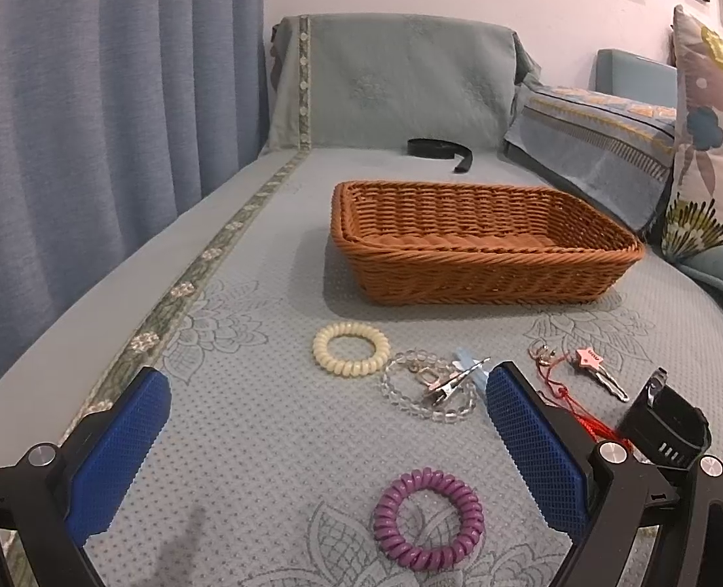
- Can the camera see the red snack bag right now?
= No
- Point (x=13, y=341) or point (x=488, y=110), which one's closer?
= point (x=13, y=341)
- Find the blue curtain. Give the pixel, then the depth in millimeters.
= (x=2, y=88), 250 mm
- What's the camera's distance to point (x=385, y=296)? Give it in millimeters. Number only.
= 327
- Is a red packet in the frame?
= No
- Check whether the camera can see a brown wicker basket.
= Yes
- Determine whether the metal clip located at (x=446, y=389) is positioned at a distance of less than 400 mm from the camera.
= Yes
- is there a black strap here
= Yes
